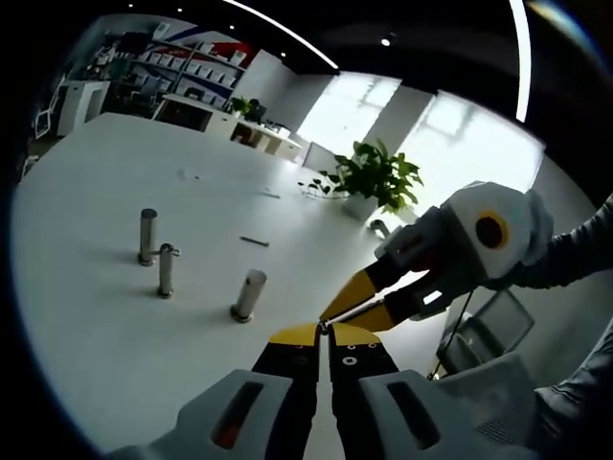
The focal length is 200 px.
which one closer to camera, point (459, 361) or point (454, 110)?
Point (459, 361)

Looking at this photo, what's the depth of point (492, 218)?
94 mm

I'd like to know which is nearer the camera: point (272, 312) or point (453, 211).
Point (453, 211)

Depth of point (329, 153) from the viewer?
1755 mm

